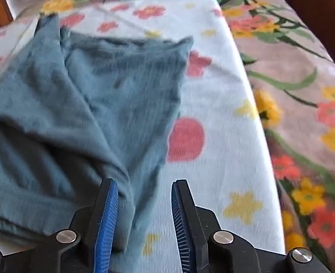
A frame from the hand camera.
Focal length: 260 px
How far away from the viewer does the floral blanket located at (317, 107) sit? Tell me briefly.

Depth: 60.9 centimetres.

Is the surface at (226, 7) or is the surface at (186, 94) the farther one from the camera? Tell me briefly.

Looks like the surface at (226, 7).

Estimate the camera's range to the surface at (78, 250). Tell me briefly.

Depth: 7.2 centimetres.

